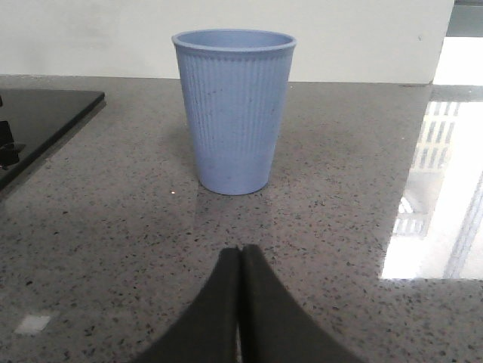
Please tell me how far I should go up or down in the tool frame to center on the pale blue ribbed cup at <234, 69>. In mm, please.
In the end effector's frame, the vertical correction needed to align with the pale blue ribbed cup at <234, 69> is 52 mm up.
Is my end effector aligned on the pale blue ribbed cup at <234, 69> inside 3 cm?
No.
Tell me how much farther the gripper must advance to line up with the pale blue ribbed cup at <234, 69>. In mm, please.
The approach-axis offset between the TCP and the pale blue ribbed cup at <234, 69> is 126 mm.
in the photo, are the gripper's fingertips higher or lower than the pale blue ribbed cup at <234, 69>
In the photo, the gripper's fingertips appear lower than the pale blue ribbed cup at <234, 69>.
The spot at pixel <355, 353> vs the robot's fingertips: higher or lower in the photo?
In the photo, the spot at pixel <355, 353> appears lower than the robot's fingertips.
